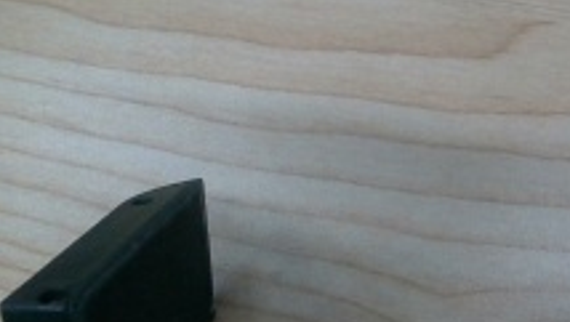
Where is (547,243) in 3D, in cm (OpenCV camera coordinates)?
(4.8, 1.5, 9.9)

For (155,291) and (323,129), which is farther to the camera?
(323,129)

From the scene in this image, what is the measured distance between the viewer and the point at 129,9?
0.144m

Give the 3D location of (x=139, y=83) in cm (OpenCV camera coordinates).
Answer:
(-3.0, -1.6, 13.2)

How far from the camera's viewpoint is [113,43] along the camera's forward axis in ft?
0.455

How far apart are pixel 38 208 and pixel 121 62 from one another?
36mm

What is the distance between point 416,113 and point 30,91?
3.24 inches

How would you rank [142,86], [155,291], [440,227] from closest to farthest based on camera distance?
[155,291], [440,227], [142,86]

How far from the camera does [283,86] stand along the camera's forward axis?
0.126 meters

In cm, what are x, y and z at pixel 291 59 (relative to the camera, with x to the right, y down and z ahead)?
(0.2, -2.2, 12.9)

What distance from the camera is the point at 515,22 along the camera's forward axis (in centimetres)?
12.5

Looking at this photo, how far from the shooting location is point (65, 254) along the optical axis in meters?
0.072

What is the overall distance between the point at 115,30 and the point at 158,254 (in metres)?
0.080

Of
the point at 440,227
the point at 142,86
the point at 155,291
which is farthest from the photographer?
the point at 142,86

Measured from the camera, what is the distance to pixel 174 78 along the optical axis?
131 mm

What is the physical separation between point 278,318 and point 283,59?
0.186ft

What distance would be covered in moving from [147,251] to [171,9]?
8.2cm

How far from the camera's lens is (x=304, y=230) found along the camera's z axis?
4.26 inches

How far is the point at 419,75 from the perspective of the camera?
12.2cm

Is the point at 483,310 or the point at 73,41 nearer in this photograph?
the point at 483,310

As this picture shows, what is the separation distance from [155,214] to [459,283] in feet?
0.173

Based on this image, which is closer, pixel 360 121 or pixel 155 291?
pixel 155 291

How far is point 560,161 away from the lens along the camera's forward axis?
0.349 feet
